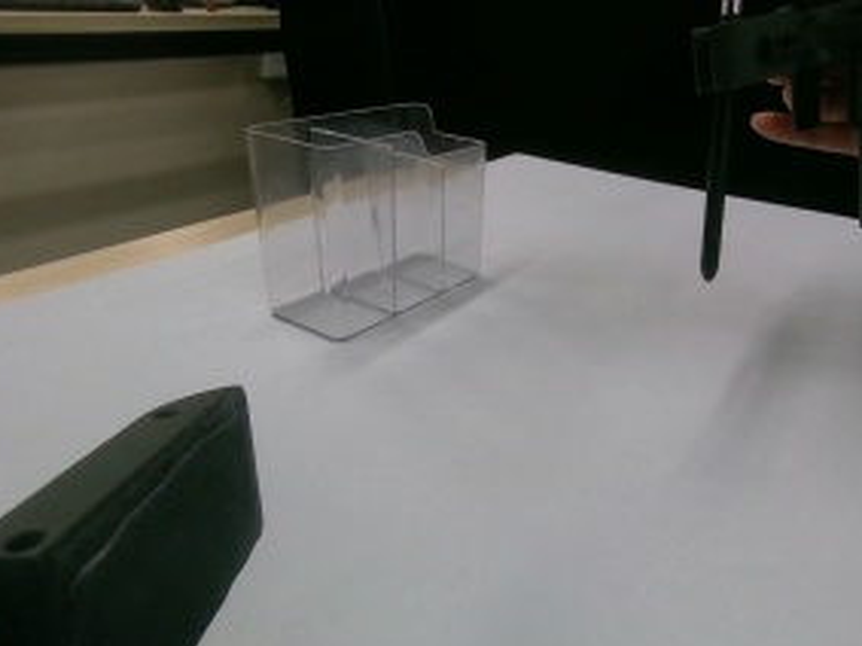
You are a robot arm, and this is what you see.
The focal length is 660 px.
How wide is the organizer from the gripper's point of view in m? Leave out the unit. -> 0.131
